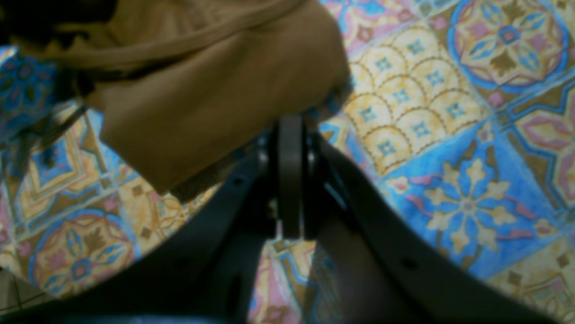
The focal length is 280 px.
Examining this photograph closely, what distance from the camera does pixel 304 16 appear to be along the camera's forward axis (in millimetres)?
181

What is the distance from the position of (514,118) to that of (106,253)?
1.040 ft

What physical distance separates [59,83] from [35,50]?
1.24 inches

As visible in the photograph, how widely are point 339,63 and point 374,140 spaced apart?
2.43 inches

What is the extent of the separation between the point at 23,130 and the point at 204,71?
0.19 m

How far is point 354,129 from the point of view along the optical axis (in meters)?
0.21

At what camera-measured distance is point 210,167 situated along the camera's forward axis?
8.46 inches

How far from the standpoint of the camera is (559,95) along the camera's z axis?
0.644 ft

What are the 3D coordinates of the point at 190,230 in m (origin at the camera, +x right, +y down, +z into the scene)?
(-0.023, 0.016, 0.067)

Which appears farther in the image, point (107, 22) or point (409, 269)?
point (107, 22)

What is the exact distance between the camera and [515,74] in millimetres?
203

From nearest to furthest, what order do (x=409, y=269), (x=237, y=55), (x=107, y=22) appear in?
(x=409, y=269)
(x=237, y=55)
(x=107, y=22)

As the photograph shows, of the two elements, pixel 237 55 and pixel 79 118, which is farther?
pixel 79 118

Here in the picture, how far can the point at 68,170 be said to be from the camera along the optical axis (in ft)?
0.76

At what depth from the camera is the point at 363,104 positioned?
8.41 inches

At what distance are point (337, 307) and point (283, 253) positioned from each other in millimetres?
51

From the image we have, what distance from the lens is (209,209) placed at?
0.07 meters

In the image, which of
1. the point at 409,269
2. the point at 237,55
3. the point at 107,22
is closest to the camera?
the point at 409,269

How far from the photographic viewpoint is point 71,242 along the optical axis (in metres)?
0.22

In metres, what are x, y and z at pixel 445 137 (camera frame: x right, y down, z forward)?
(0.115, -0.018, 0.201)

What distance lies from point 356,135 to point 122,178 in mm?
184

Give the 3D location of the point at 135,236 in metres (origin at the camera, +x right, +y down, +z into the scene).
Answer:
(-0.114, 0.056, 0.215)
